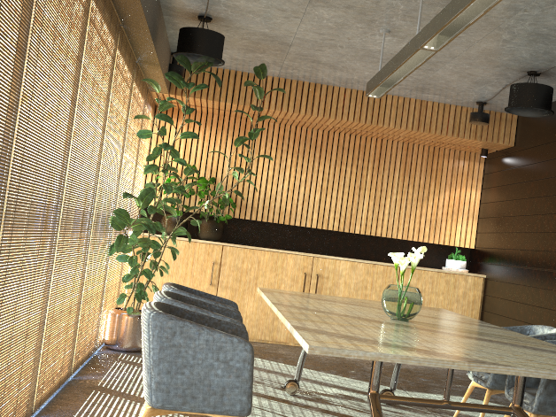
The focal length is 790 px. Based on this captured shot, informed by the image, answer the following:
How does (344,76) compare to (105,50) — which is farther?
(344,76)

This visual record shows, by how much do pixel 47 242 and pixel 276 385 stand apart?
325cm

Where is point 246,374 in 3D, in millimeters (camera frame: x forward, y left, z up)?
(4205, 165, -888)

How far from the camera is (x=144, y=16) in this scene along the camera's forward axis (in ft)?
21.4

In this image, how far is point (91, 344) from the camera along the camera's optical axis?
7830mm

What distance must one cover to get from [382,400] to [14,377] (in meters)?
2.12

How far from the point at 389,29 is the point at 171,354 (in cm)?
433

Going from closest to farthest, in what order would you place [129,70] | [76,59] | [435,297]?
[76,59], [129,70], [435,297]

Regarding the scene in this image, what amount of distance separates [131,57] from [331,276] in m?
4.30

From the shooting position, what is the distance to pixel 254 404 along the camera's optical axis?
21.7 ft

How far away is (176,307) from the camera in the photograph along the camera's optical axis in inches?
188

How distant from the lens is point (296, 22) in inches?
299

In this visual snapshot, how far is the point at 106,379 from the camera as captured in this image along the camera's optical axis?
6959 millimetres

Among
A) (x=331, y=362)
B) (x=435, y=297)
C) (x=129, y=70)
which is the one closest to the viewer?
(x=129, y=70)

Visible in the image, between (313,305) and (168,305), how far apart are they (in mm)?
1554

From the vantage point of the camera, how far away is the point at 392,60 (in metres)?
6.50

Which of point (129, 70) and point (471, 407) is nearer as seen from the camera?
point (471, 407)

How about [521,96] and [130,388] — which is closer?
[130,388]

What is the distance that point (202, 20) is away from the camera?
7919mm

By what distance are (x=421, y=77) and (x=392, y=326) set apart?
4830 mm

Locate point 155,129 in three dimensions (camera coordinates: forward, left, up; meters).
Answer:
(11.20, 1.71, 1.11)

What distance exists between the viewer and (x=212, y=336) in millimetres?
4197

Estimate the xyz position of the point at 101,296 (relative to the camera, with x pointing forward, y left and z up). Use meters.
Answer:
(8.09, 1.78, -0.89)
